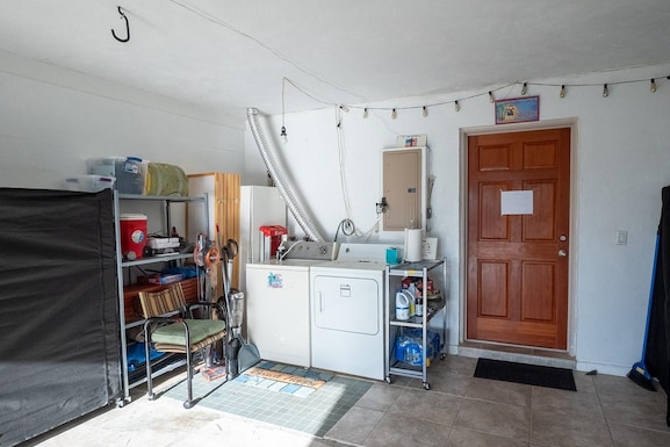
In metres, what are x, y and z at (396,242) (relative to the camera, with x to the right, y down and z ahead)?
(0.60, 0.18, 3.98)

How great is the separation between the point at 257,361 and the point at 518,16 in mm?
3204

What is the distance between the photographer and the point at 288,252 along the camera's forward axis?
3977 millimetres

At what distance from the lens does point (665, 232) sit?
2845mm

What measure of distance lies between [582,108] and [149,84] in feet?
11.7

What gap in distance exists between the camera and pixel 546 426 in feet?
8.29

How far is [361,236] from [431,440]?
2121 millimetres

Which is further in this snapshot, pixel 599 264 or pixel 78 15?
pixel 599 264

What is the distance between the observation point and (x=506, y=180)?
3.70 m

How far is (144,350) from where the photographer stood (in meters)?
3.23

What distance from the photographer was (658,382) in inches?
119

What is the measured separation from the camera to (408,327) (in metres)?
3.61

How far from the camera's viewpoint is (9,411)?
235cm

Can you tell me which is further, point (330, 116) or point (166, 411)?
point (330, 116)

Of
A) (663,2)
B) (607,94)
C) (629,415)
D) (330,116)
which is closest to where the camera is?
(663,2)

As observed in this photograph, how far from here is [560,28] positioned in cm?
247

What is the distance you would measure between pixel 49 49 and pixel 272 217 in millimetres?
2190

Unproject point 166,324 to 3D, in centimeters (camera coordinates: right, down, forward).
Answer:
(-133, 80, 326)

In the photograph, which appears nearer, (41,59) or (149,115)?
(41,59)

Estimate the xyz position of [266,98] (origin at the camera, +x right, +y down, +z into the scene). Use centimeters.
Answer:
(-65, -119, 394)

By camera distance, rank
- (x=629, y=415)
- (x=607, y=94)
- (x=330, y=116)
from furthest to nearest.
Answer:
(x=330, y=116) > (x=607, y=94) > (x=629, y=415)

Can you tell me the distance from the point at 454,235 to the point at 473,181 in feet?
1.76

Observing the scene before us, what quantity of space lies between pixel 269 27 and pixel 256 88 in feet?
4.00
